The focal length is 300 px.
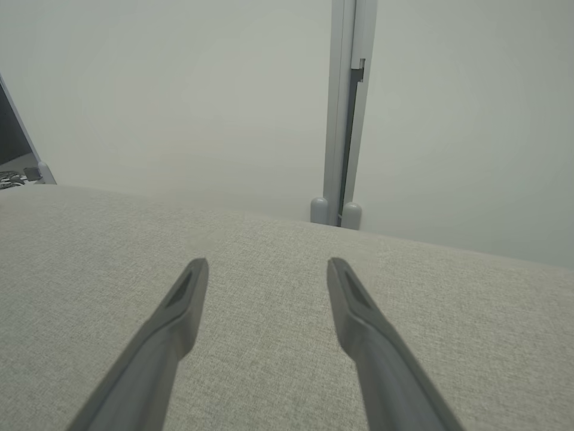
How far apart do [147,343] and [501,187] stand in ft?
2.03

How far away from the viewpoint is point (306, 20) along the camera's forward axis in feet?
1.69

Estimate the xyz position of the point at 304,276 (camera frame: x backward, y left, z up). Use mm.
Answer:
(-255, -14, -54)

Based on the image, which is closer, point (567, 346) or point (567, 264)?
point (567, 346)

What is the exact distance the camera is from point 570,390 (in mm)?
170

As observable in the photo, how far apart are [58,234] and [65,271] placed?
9.0 centimetres

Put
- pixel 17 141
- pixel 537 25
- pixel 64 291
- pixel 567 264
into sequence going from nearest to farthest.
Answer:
1. pixel 64 291
2. pixel 537 25
3. pixel 567 264
4. pixel 17 141

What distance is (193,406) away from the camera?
154 millimetres

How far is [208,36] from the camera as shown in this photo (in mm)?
578

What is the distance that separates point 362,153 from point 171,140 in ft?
1.51

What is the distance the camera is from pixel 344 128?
592 mm

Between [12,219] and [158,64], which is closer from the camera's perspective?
[12,219]

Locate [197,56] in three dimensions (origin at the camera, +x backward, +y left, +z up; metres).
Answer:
(-0.605, 0.183, 0.321)

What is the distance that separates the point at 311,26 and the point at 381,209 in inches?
14.17

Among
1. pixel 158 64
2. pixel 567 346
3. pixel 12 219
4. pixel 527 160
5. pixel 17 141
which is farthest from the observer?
pixel 17 141

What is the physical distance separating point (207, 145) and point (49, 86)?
50.8 centimetres

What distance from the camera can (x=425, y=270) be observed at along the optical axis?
0.891ft

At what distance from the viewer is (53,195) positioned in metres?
0.44

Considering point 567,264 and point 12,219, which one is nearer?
point 12,219

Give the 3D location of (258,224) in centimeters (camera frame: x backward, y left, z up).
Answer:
(-34.8, 3.5, -1.1)

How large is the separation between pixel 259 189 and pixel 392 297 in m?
0.52

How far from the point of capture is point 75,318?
20.8cm

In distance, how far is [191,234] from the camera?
0.32 metres
